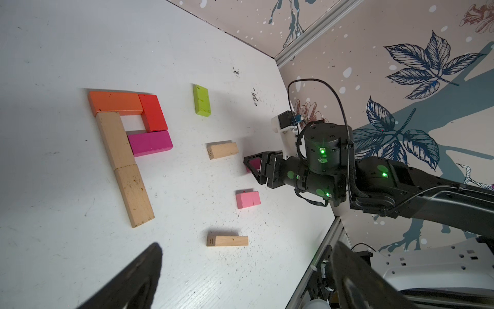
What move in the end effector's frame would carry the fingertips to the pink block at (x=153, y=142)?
143 mm to the left; 22 mm down; 184 mm forward
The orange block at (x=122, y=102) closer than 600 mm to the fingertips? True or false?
true
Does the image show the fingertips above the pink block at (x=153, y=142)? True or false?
false
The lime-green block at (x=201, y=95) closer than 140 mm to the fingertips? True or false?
false
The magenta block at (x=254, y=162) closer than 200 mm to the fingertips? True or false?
false
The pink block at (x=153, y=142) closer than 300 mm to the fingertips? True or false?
true
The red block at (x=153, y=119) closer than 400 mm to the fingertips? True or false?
true
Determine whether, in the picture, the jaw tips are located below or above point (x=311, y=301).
above
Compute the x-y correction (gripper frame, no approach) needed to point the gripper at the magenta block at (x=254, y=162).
21 mm to the right; 118 mm down
